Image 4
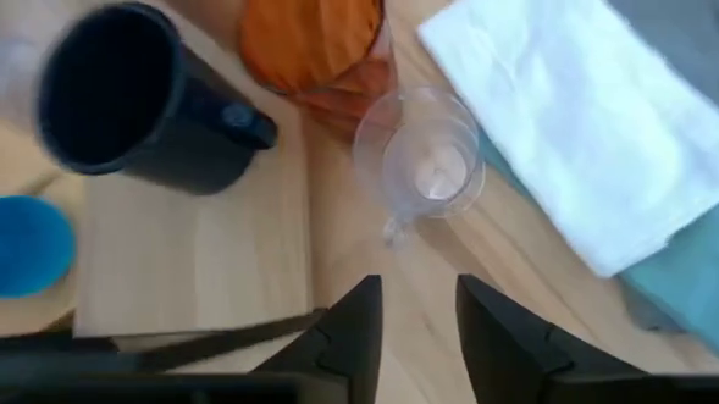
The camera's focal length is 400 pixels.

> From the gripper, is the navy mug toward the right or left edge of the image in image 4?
left
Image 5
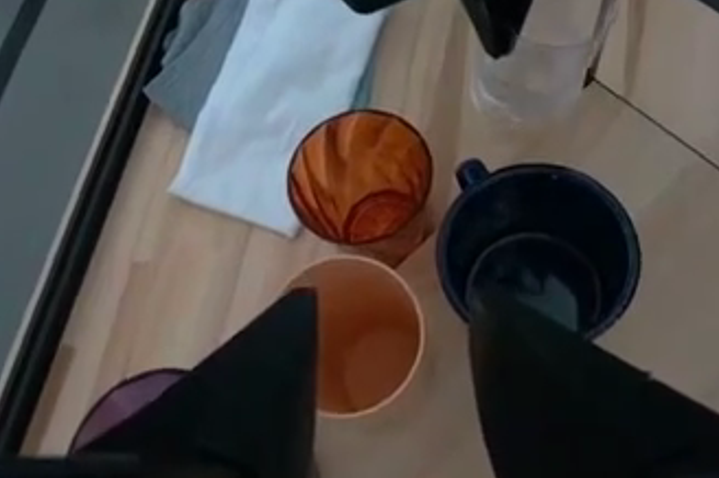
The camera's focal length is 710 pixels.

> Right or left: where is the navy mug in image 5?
right
